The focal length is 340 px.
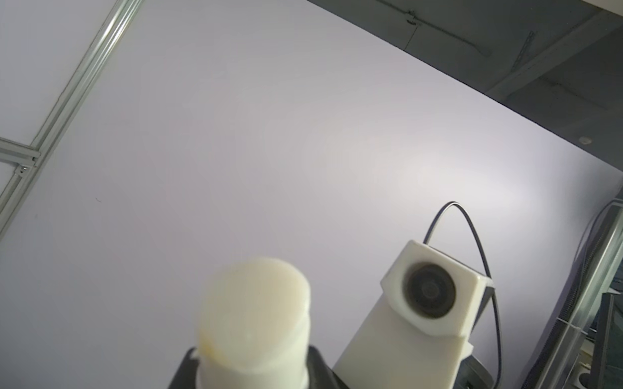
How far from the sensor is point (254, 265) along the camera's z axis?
0.075 meters

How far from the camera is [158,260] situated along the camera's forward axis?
643mm

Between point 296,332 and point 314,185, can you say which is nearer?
point 296,332

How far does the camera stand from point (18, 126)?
0.574 metres

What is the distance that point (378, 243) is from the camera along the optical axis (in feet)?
2.216

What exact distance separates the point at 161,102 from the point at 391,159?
0.486 metres

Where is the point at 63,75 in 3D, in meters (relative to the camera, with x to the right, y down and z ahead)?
(-0.520, -0.234, 0.621)

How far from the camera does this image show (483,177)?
69.8 centimetres

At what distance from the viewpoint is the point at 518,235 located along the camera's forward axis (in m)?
0.695

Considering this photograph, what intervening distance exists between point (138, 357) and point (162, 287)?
13.2cm

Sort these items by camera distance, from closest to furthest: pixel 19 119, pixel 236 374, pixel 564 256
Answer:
pixel 236 374 < pixel 19 119 < pixel 564 256

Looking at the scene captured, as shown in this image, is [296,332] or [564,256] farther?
[564,256]

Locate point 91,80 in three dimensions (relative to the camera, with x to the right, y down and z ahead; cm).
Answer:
(-48.2, -23.4, 65.8)

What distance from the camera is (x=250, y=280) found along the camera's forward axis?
0.072 metres

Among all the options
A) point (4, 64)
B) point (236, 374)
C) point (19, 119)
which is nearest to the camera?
point (236, 374)

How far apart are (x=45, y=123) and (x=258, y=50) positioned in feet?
1.573

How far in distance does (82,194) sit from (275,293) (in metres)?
0.745

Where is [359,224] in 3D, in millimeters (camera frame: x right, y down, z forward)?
(85, 51, 676)

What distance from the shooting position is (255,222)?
66.3 cm

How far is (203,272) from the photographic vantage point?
2.122ft

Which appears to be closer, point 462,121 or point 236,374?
point 236,374

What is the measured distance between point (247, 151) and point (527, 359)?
0.609 m

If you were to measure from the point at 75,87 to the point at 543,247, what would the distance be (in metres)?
0.969
